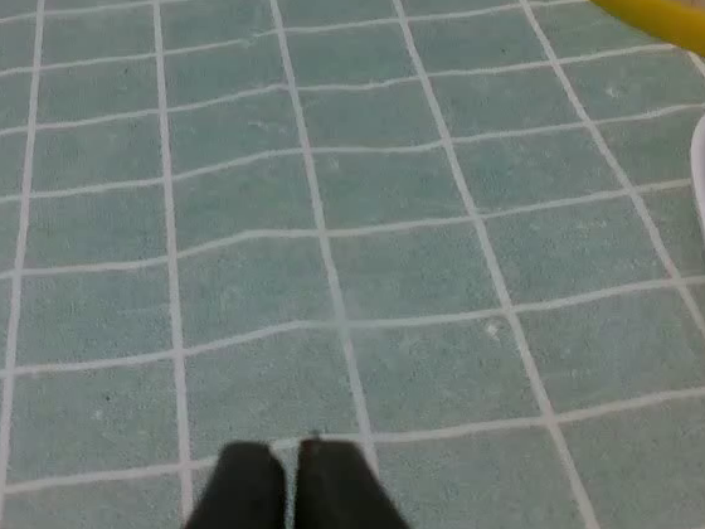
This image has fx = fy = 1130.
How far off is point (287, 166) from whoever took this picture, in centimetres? 37.6 cm
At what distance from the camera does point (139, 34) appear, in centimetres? 44.1 cm
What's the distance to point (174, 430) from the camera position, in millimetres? 295 mm
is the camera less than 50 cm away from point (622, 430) Yes
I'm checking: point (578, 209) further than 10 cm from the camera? Yes
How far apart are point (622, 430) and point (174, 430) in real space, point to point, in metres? 0.114 m
